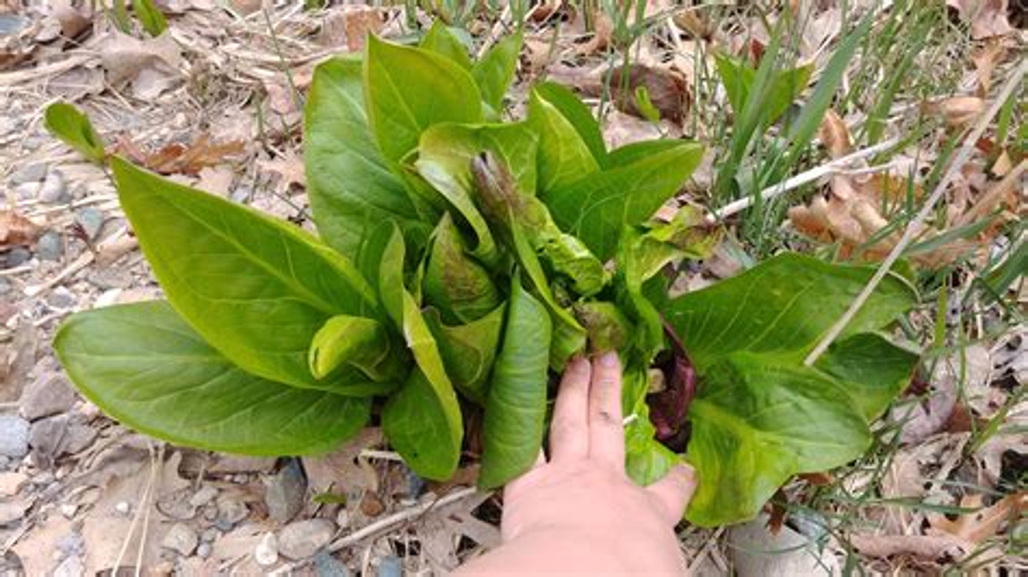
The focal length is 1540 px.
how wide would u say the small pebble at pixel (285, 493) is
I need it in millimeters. Approximately 24 mm.
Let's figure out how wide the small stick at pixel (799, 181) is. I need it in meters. Approximately 0.008 m.
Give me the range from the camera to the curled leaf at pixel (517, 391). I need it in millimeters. Approximately 792 mm.
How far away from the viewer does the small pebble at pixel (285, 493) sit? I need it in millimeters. Approximately 911 mm.
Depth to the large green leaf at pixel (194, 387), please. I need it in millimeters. Approximately 839 mm.
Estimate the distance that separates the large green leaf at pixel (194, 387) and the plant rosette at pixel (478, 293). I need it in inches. Approximately 6.5 in.
